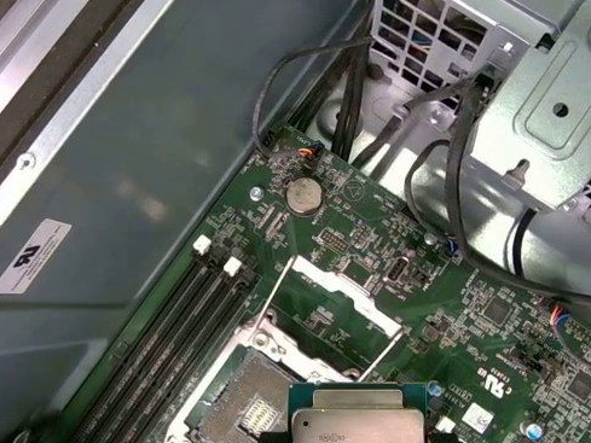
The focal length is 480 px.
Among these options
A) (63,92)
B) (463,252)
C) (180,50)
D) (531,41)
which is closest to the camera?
(63,92)

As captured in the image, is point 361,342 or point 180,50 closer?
point 180,50

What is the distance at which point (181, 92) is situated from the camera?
0.183 meters

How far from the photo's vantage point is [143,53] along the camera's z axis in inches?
5.88

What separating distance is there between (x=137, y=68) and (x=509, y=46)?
0.492 ft

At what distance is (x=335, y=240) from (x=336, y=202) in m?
0.022

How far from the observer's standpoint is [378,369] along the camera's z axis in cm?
25.2

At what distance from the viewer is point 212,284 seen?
0.872 feet

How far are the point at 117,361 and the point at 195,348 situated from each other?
0.144 feet

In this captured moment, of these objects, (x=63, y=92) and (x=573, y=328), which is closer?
(x=63, y=92)

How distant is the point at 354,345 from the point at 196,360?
87 mm

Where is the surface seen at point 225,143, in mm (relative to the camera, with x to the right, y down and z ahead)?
(-35, -39, 246)

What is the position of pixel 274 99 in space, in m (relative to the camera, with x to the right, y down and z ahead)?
(-0.011, -0.066, 0.267)

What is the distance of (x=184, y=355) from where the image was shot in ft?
0.866

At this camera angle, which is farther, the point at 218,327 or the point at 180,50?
the point at 218,327

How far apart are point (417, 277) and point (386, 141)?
8.5cm

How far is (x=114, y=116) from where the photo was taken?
0.157m

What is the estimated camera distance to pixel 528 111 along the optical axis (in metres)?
0.185

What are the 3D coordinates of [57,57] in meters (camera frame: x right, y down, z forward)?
(-0.063, -0.043, 0.131)

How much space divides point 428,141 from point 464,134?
92 mm

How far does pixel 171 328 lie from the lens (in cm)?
26.5

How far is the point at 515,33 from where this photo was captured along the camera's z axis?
0.194 metres

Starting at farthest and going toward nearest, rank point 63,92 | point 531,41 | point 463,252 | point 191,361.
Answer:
point 191,361
point 463,252
point 531,41
point 63,92
